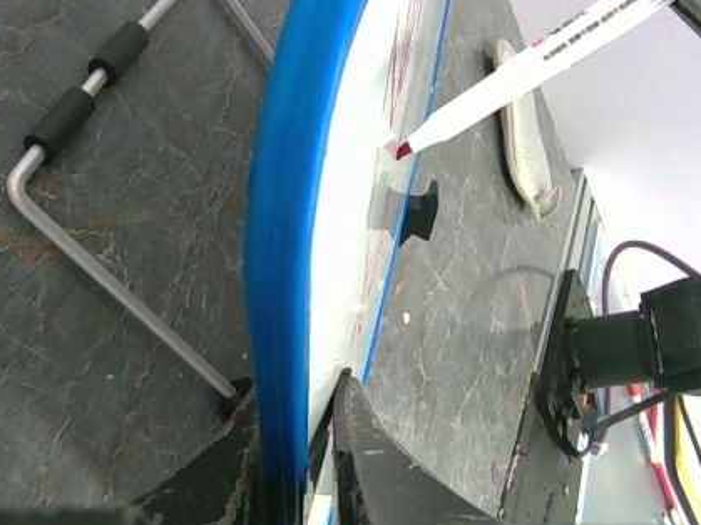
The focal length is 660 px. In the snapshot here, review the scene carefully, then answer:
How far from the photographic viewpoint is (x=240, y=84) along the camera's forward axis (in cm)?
28.6

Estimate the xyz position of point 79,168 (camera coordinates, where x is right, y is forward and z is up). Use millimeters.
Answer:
(-86, 206, 30)

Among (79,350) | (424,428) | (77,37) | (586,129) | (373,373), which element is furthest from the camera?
(586,129)

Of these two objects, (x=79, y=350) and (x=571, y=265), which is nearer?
(x=79, y=350)

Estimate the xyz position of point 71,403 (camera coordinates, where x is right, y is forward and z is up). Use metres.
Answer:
(-0.081, 0.184, -0.041)

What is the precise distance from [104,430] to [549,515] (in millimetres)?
388

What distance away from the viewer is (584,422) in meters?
0.579

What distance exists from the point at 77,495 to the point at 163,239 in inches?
3.56

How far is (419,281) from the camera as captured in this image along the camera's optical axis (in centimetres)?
38.9

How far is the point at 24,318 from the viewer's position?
7.02 inches

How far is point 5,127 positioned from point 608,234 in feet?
2.638

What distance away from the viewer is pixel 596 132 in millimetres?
790

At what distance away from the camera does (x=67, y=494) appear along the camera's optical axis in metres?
0.176

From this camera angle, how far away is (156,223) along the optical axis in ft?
0.748

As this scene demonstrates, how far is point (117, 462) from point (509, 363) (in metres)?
0.348

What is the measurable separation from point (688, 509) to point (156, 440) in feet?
2.919

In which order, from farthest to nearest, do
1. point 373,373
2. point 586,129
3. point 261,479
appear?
point 586,129
point 373,373
point 261,479

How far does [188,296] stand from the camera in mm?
232

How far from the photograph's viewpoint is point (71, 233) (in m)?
0.198

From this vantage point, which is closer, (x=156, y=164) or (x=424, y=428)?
(x=156, y=164)

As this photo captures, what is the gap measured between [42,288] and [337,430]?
0.366 feet

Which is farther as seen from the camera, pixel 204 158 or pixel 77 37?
pixel 204 158

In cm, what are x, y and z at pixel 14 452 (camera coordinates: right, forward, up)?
(-9.0, 16.6, -5.1)
